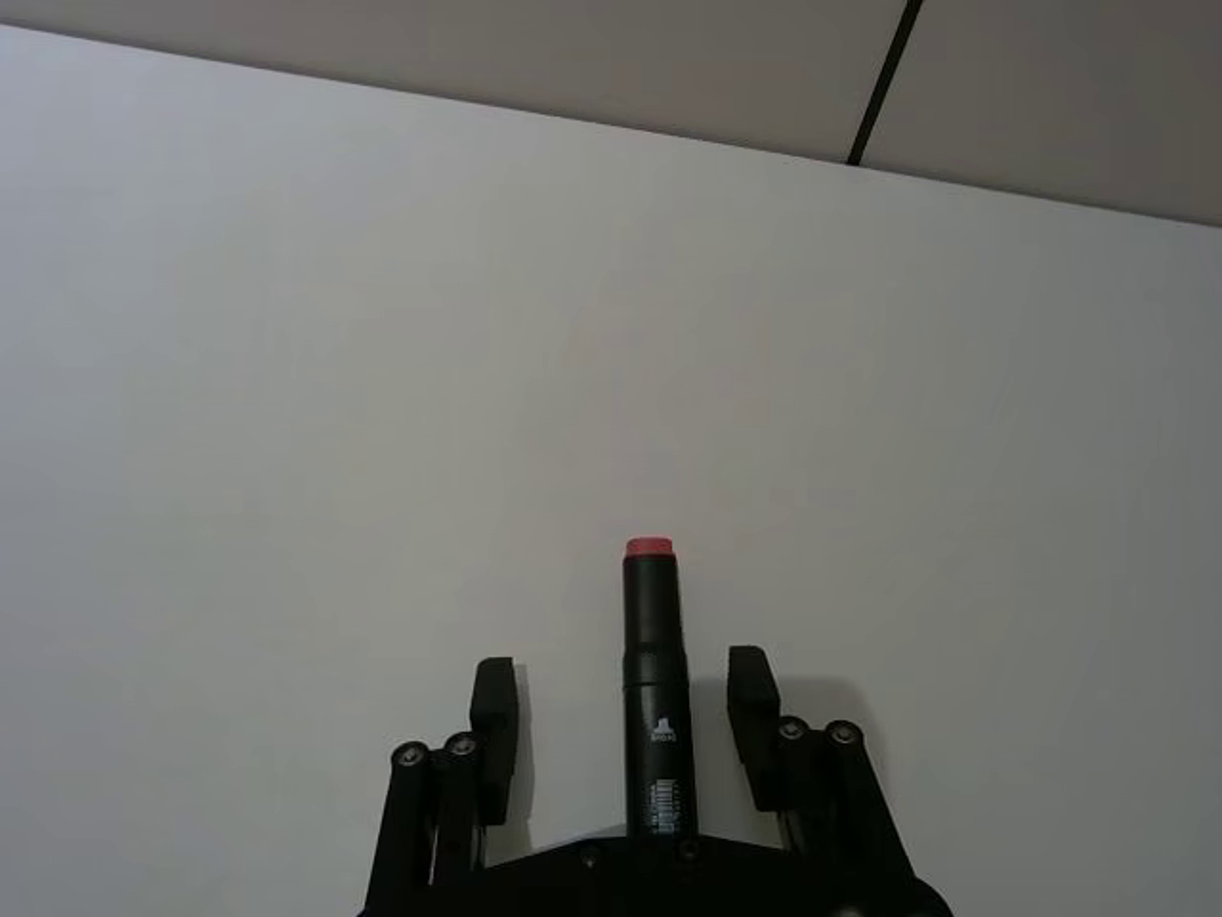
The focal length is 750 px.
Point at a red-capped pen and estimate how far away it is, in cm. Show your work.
Pixel: (652, 640)
Edge pixels: (622, 688), (687, 686)
Apparent size = sqrt((687 - 622)^2 + (688 - 686)^2) = 65 px
Real size: about 1.4 cm
Distance from the camera = focal length * real size / apparent size = 750 * 1.4 / 65 = 16.2 cm
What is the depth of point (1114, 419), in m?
0.242
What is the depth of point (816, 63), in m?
0.247
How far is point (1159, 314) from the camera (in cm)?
25.6
